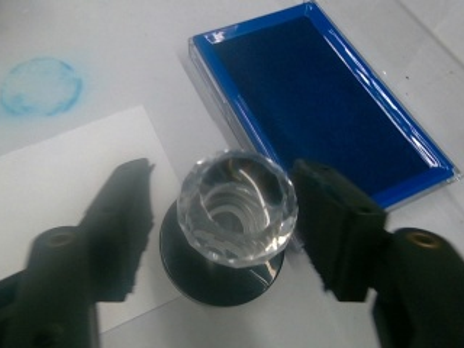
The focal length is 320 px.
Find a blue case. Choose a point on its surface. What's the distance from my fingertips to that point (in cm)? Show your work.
Where the fingertips would meet: pixel (221, 192), depth: about 11.2 cm
Blue case: pixel (311, 106), depth: about 16.9 cm
Ahead = object depth - fingertip depth = 16.9 - 11.2 = 5.7 cm
Right of the fingertips: about 5.3 cm
Down from the fingertips: about -4.3 cm
Distance = sqrt(ahead^2 + right^2 + down^2) = sqrt(5.7^2 + 5.3^2 + (-4.3)^2) = 8.9 cm
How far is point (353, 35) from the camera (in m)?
0.210
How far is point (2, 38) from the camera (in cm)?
20.4
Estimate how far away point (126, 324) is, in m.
0.138
